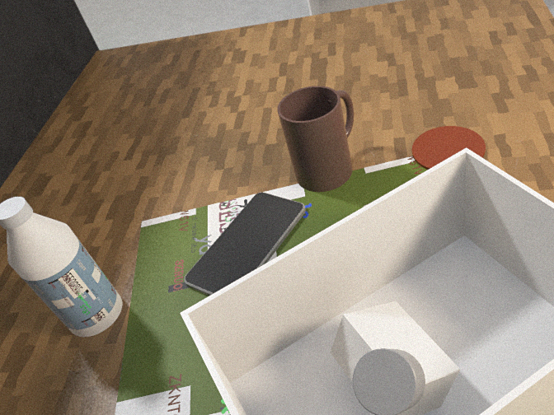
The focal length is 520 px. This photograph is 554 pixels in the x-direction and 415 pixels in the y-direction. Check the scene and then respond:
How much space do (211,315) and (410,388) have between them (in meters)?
0.174

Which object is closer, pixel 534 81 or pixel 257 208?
pixel 257 208

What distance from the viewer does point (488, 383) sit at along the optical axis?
44.0 centimetres

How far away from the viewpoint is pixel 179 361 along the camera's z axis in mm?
536

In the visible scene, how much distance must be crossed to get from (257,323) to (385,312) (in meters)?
0.115

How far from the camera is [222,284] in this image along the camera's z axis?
58.5cm

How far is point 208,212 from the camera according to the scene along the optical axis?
69.1cm

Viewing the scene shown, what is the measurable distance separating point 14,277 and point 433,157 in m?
0.558

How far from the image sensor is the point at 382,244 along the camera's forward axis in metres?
0.497

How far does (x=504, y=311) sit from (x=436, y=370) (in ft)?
0.398

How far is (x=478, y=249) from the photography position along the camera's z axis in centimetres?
54.2

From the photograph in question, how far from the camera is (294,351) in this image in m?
0.509

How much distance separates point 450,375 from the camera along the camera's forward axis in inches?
16.06

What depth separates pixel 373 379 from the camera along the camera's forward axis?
35.5 centimetres

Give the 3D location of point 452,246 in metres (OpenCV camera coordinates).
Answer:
(0.189, 0.042, 0.553)

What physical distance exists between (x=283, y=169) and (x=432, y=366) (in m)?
0.377

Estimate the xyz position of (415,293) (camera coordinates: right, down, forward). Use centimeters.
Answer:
(14.1, 8.7, 52.2)

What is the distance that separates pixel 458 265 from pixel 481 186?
0.308 feet

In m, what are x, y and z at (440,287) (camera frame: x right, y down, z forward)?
(0.166, 0.081, 0.520)

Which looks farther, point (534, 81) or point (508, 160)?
point (534, 81)
